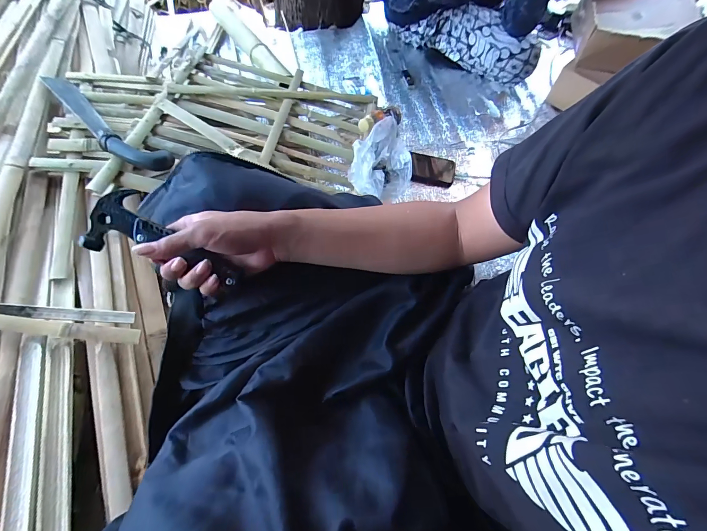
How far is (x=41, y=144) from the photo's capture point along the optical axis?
0.628 meters

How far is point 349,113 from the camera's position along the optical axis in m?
0.882

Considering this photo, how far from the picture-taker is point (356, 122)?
2.876ft

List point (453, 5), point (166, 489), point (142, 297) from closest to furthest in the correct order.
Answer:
point (166, 489), point (142, 297), point (453, 5)

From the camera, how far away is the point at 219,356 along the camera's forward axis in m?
0.423

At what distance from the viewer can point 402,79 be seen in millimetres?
1017

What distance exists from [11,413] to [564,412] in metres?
0.654

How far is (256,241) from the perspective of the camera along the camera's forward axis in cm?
34.4

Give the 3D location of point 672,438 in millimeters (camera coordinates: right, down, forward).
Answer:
(158, 86, 166)

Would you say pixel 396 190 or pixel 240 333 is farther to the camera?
pixel 396 190

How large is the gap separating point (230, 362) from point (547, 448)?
0.346 m

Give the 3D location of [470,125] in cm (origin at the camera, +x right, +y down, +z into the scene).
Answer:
(33.1, -39.5, 95.0)

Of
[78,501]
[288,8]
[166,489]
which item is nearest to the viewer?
[166,489]

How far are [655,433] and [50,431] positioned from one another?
2.158 ft

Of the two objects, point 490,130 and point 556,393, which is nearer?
point 556,393

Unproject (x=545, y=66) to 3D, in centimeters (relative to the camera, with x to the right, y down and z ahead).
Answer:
(66.1, -68.3, 115.9)

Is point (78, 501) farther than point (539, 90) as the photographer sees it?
No

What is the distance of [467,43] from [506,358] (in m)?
1.003

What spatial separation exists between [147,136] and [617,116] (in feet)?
2.496

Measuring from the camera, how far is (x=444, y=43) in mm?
1029

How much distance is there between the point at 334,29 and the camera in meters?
1.089

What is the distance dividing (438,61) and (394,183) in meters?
0.554

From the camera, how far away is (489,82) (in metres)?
1.043
